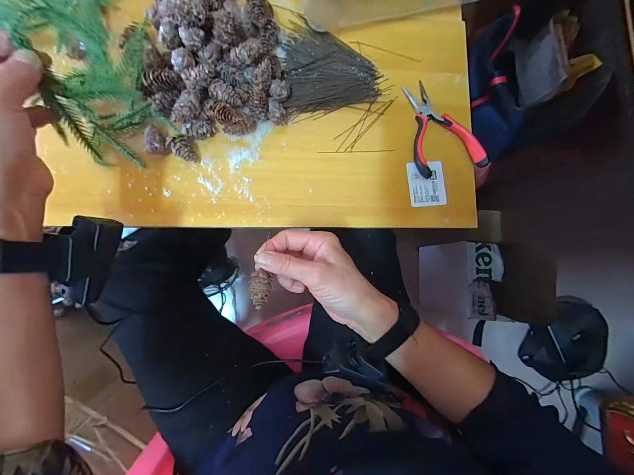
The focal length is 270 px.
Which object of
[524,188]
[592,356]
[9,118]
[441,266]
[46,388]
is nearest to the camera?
[9,118]

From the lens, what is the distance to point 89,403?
1.637 feet

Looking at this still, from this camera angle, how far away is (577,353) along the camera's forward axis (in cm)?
88.9

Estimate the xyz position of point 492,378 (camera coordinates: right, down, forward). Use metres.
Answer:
(0.177, 0.142, 0.274)

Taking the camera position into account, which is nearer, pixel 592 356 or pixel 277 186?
pixel 277 186

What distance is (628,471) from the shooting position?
260mm

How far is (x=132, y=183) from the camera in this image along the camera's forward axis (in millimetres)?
319

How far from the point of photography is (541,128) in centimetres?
59.2

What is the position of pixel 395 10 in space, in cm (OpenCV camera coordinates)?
(10.9, -31.8, 38.0)

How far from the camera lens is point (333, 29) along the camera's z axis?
0.360 m

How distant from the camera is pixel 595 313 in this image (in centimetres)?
89.9

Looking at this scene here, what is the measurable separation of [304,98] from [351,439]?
0.388 metres

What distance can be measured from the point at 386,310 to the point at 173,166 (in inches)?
11.49

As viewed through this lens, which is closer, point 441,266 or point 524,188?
point 524,188

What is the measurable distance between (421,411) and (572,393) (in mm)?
902

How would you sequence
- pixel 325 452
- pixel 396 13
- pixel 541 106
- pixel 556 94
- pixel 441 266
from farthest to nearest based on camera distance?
pixel 441 266 → pixel 541 106 → pixel 556 94 → pixel 396 13 → pixel 325 452

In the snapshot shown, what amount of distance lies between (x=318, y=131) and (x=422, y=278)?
662mm

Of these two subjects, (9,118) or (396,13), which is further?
(396,13)

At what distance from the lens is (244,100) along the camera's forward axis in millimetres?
323

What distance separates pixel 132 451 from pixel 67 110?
0.558m

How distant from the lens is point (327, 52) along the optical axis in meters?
0.355

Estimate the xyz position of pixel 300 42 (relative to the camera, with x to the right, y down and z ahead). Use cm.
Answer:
(-2.1, -25.4, 35.4)

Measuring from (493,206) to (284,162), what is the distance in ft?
2.264
